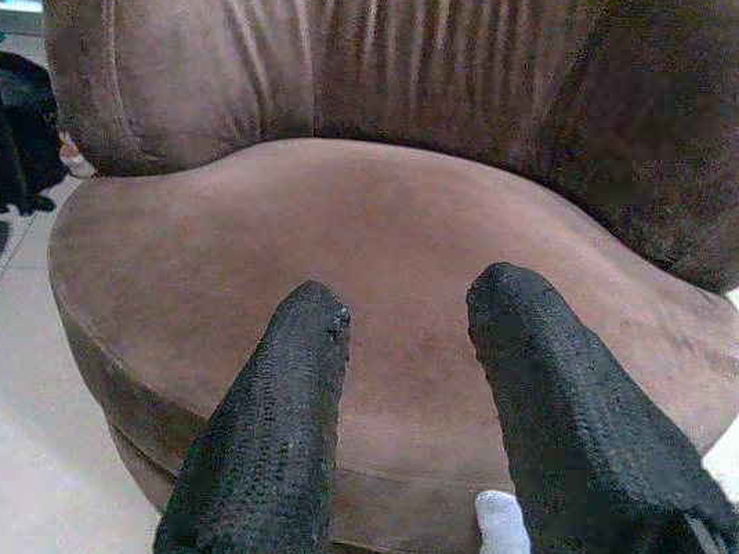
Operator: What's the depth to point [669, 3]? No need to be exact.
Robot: 26 inches.
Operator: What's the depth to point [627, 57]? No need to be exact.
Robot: 27 inches.
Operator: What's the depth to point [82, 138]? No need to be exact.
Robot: 24 inches.
